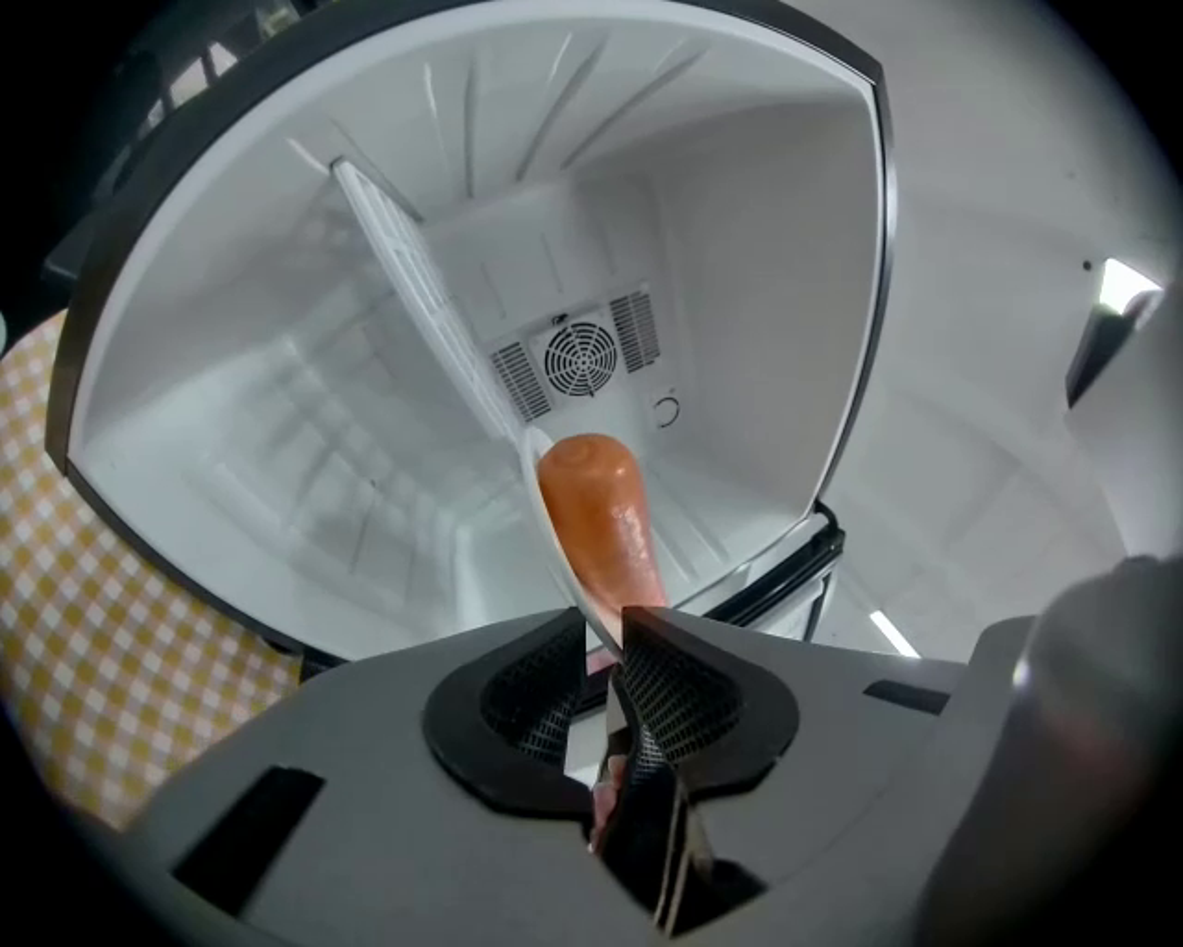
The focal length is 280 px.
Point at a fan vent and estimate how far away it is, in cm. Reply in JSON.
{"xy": [579, 356], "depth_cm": 28.3}
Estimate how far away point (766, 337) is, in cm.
21.2
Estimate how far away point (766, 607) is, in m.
0.245
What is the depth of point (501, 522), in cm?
38.4
